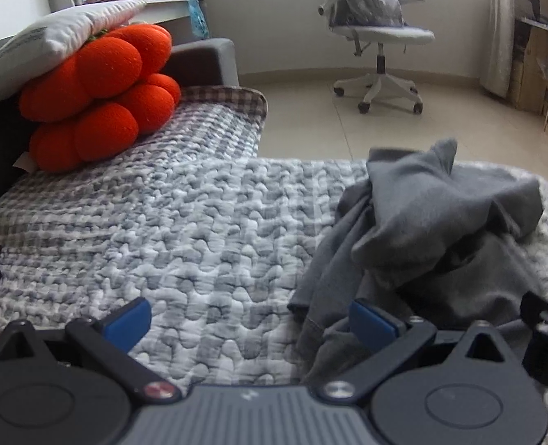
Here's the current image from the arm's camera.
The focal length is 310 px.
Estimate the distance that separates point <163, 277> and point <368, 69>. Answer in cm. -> Roughly 222.9 cm
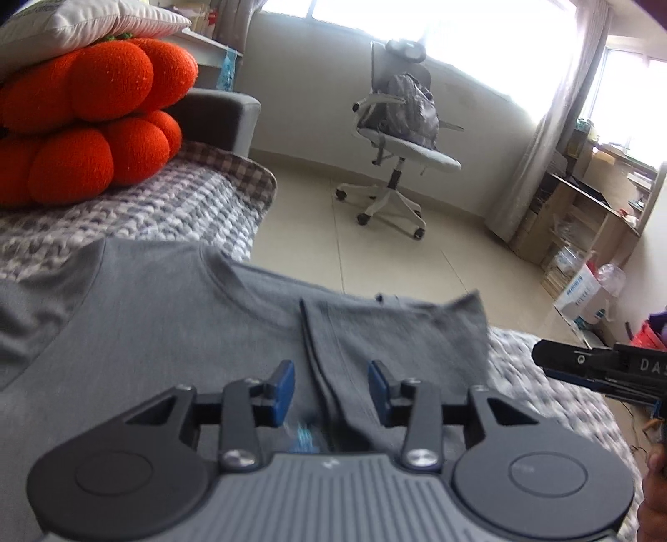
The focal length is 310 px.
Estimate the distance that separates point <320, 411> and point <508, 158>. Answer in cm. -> Roughly 252.5 cm
